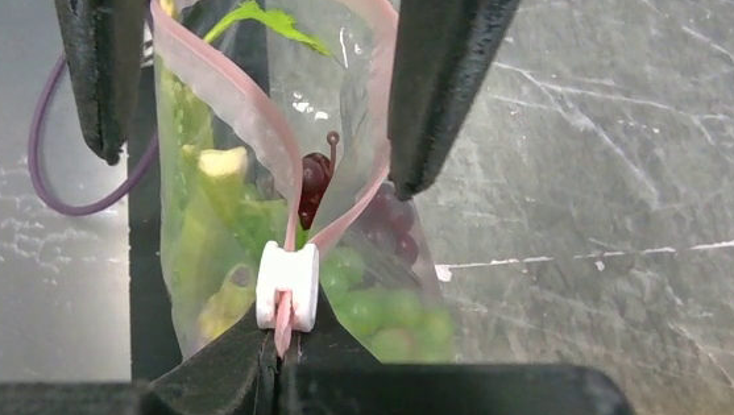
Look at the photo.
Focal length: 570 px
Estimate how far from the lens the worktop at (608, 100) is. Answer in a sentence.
The camera depth at the worktop at (608, 100) is 0.50 meters.
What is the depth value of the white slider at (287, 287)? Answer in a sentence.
From where the picture was taken, the white slider at (287, 287) is about 0.11 meters away.
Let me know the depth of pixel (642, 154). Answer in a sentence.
In camera coordinates, pixel (642, 154) has a depth of 0.50 meters.
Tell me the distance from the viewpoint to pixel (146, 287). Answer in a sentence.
From the look of it, pixel (146, 287) is 0.43 meters from the camera.
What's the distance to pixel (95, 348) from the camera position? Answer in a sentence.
Pixel (95, 348) has a depth from the camera of 0.42 meters.
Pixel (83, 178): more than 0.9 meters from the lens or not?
No.
